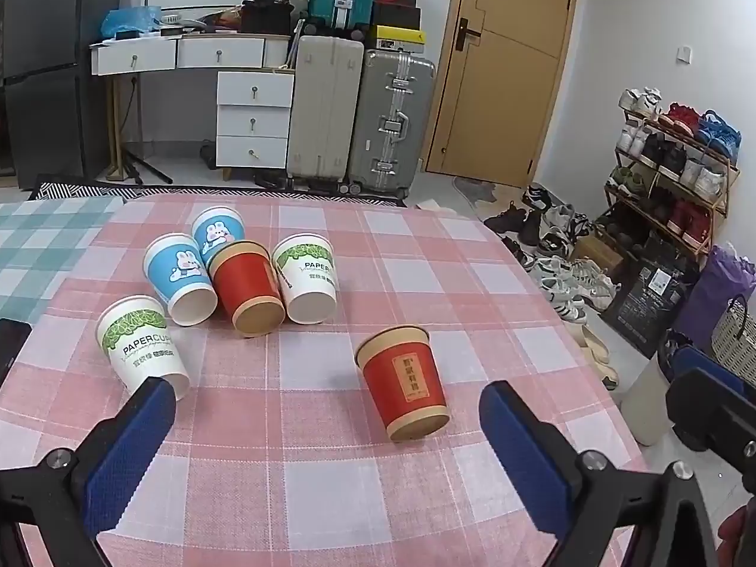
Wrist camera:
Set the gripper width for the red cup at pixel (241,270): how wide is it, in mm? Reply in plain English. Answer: The breadth of the red cup at pixel (241,270) is about 72 mm.
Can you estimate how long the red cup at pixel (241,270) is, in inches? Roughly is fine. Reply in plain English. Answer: The estimate for the length of the red cup at pixel (241,270) is 5 in.
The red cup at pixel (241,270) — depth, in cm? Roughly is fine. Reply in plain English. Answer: From where the picture was taken, the red cup at pixel (241,270) is about 42 cm away.
